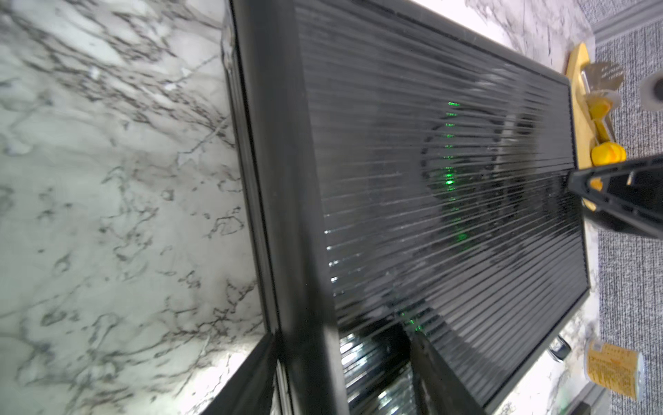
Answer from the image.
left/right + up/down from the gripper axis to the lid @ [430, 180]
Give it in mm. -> 43 mm right, then 51 mm up
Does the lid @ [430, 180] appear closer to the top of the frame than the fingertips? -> yes
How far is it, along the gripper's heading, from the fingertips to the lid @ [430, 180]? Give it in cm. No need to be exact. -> ~4 cm
